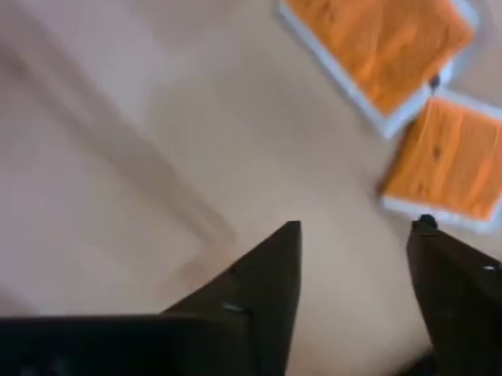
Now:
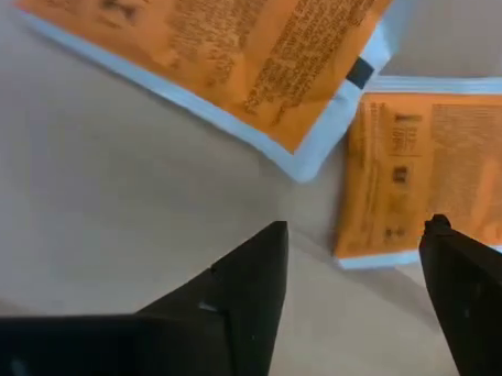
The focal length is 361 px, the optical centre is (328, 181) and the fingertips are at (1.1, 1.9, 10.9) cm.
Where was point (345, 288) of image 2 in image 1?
[379, 228]
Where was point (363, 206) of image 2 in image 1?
[411, 164]
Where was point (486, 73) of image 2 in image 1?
[496, 105]
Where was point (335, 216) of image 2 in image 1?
[390, 167]
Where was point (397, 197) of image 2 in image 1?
[431, 166]
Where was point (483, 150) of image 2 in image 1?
[485, 152]
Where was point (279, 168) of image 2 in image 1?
[373, 126]
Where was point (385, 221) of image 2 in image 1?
[420, 180]
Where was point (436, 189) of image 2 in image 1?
[453, 168]
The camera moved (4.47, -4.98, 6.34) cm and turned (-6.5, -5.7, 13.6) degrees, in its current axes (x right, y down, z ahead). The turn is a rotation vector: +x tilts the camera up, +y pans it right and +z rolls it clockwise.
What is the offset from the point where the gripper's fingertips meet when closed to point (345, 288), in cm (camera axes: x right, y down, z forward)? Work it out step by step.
Same point in image 1: (379, 228)
Lens distortion: small
Without the rotation = (379, 228) rotated by (6.5, 5.7, -13.6) degrees = (421, 170)
Shift in y = 170 - 288 = -118 px
Pixels from centre = 170 - 181 = -11 px
Depth = (focal length * move down - pixels from centre * move ahead) / shift = (361 * (-4.98) - (-11) * 6.34) / (-118) = (-1797.78 - (-69.74)) / (-118) = -1728.04 / (-118) = 14.6 cm
Right of the camera = (x - centre x) * depth / focal length = (345 - 328) * 14.6 / 361 = 0.7 cm
Down from the camera = (y - centre y) * depth / focal length = (288 - 181) * 14.6 / 361 = 4.3 cm
From the fingertips = (right, down, depth) - fingertips = (0.7, 4.3, 14.6) - (1.1, 1.9, 10.9) = (-0.4, 2.4, 3.7) cm
Is that point where the fingertips would close? no
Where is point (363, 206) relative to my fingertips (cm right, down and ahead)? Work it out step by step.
Same point in image 1: (411, 164)
Lens distortion: small
Without the rotation = (411, 164) rotated by (6.5, 5.7, -13.6) degrees = (439, 97)
Shift in y = 97 - 206 = -109 px
Pixels from centre = 97 - 181 = -84 px
Depth = (focal length * move down - pixels from centre * move ahead) / shift = (361 * (-4.98) - (-84) * 6.34) / (-109) = (-1797.78 - (-532.56)) / (-109) = -1265.22 / (-109) = 11.6 cm
Right of the camera = (x - centre x) * depth / focal length = (363 - 328) * 11.6 / 361 = 1.1 cm
Down from the camera = (y - centre y) * depth / focal length = (206 - 181) * 11.6 / 361 = 0.8 cm
From the fingertips = (right, down, depth) - fingertips = (1.1, 0.8, 11.6) - (1.1, 1.9, 10.9) = (0.0, -1.1, 0.7) cm
Is that point where the fingertips would close? maybe
